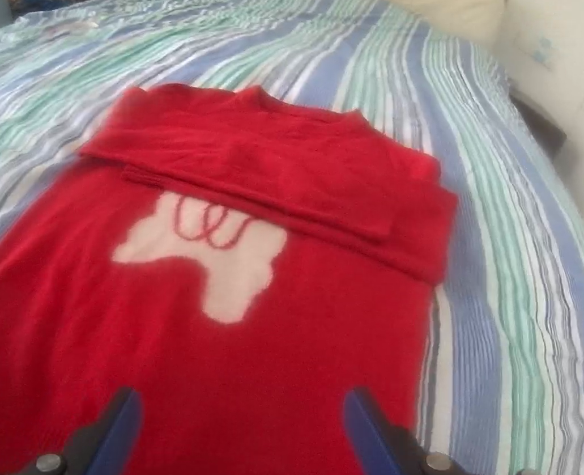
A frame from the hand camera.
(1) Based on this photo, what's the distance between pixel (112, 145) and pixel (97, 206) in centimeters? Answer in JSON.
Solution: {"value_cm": 8.4}
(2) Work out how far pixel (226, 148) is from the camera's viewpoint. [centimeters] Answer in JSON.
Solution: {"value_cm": 33.1}
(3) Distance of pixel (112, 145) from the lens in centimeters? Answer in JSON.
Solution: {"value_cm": 30.8}
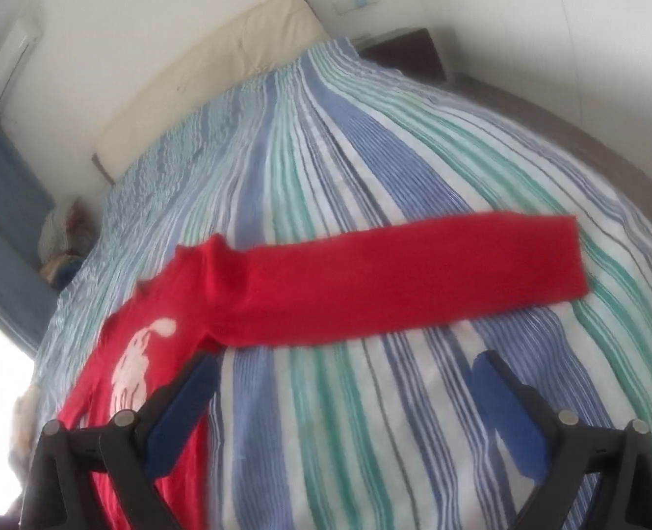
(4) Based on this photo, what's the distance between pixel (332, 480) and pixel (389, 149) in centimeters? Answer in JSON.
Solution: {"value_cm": 34.1}
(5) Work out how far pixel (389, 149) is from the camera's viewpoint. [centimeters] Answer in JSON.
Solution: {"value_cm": 34.2}
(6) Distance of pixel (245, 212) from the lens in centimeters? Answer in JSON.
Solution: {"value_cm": 45.2}
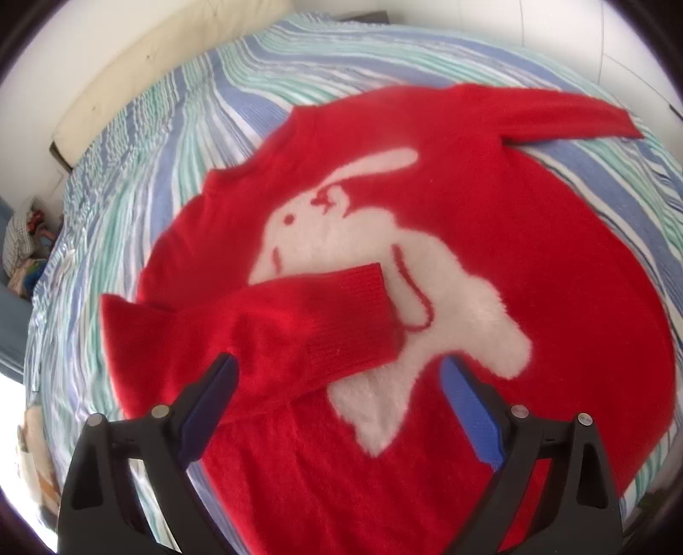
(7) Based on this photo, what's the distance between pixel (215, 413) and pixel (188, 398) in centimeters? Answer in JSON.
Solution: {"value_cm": 1.4}
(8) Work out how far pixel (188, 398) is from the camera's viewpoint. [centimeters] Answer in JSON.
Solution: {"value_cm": 7.3}
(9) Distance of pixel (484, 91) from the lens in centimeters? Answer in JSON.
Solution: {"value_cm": 23.0}
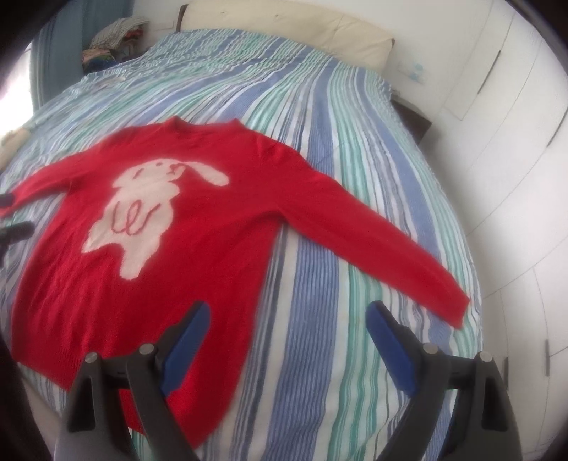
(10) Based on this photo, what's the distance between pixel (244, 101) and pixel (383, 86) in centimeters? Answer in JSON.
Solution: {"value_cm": 106.9}
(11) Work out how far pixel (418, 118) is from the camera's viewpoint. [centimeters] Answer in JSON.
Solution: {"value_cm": 110.1}
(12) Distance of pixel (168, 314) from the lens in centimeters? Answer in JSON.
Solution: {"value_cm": 18.4}
